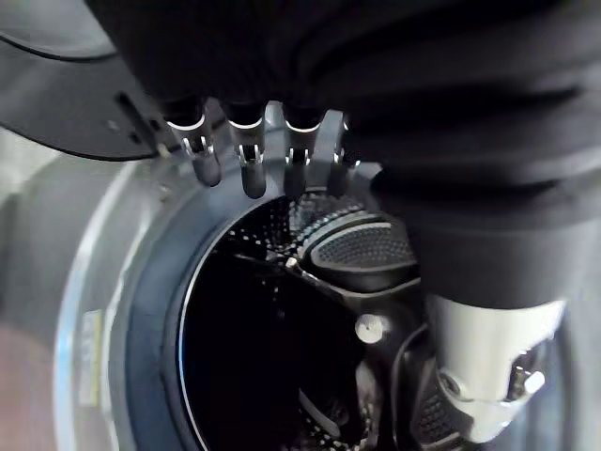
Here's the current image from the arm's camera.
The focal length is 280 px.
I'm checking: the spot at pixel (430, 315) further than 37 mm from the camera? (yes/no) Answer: yes
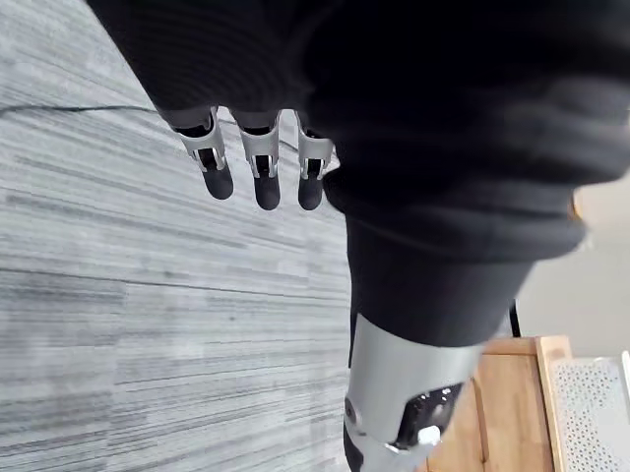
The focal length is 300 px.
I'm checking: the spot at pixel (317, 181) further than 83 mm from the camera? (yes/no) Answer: yes
